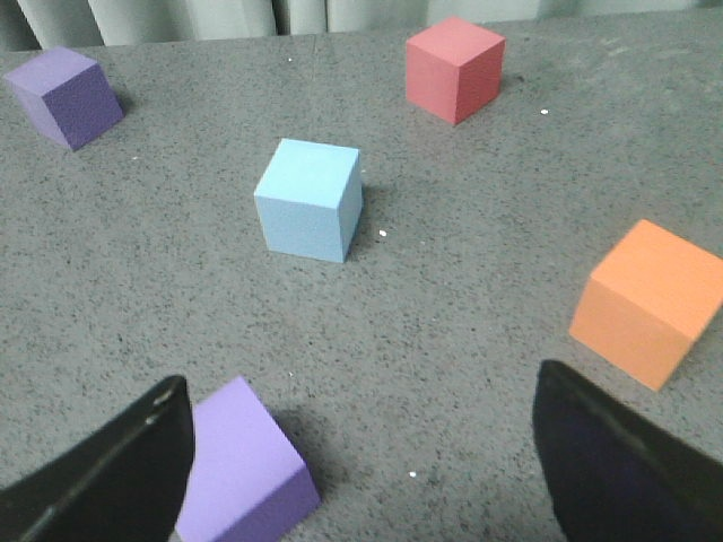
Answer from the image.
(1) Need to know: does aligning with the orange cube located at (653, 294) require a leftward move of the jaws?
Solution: no
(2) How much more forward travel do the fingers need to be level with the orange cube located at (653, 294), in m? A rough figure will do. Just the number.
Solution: 0.18
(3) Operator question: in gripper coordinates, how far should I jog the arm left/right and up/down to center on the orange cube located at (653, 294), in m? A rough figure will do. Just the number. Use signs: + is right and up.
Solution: 0.16, -0.05
